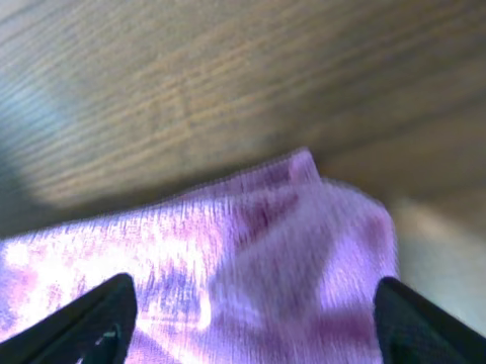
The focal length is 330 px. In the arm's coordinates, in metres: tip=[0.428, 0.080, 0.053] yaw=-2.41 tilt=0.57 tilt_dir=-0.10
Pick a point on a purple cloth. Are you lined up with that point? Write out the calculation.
Purple cloth: at (256, 258)
Spot straight below the gripper: (287, 270)
Offset right in the picture ~ -0.013 m
Offset up in the picture ~ 0.004 m
Picture right, in the arm's axes = (cos(yaw), sin(yaw)) = (cos(-2.41), sin(-2.41)) = (-0.744, -0.668)
Picture up, in the arm's axes = (-sin(yaw), cos(yaw)) = (0.668, -0.744)
Move = offset right * picture right + offset up * picture up = -0.013 * (-0.744, -0.668) + 0.004 * (0.668, -0.744) = (0.012, 0.006) m
New position = tip + move = (0.428, 0.080) + (0.012, 0.006) = (0.440, 0.086) m
Distance to move = sqrt(0.012**2 + 0.006**2) = 0.013 m
Lined up (within 0.02 m)? 0.013 < 0.02, so yes
